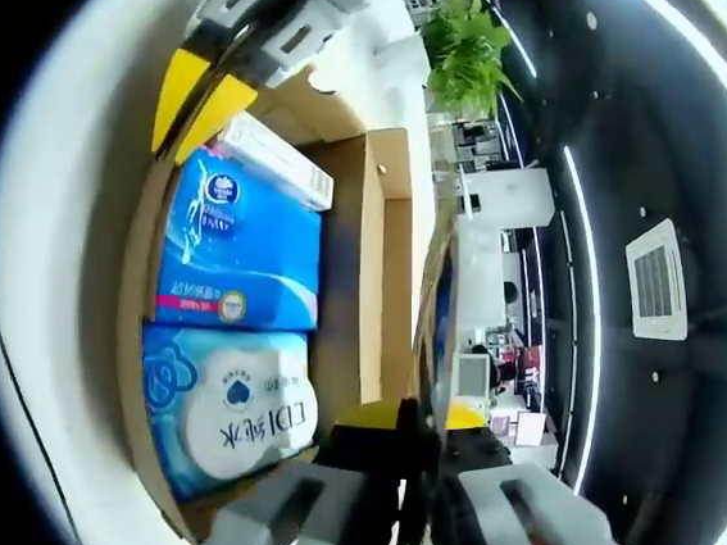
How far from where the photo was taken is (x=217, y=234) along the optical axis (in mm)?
129

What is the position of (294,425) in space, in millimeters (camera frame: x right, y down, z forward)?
(-48, 98, 152)

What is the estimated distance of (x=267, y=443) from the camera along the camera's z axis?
0.128m

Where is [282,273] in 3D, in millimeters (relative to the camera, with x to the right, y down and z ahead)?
(-53, 1, 172)

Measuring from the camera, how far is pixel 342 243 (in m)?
0.217

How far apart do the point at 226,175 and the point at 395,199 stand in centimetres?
27.2

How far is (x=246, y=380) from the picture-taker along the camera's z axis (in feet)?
0.424

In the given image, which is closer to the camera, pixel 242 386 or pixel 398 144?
pixel 242 386

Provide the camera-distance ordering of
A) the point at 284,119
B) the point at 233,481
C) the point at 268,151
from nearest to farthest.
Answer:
the point at 233,481 < the point at 268,151 < the point at 284,119

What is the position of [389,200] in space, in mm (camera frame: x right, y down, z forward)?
(35, -101, 371)

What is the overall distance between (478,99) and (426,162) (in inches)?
16.43

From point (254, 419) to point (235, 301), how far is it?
66 mm

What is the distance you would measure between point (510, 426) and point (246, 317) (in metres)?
3.503

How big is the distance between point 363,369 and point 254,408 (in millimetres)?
101

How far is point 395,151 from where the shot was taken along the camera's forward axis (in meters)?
0.267

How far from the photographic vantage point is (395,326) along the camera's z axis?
33.7 cm

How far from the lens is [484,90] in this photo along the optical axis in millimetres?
467

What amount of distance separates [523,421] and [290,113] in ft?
10.852

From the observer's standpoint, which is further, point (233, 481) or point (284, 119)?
point (284, 119)

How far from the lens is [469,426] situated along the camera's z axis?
8.3 centimetres

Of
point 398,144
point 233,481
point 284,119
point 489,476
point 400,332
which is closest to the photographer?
point 489,476

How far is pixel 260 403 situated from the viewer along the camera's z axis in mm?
134
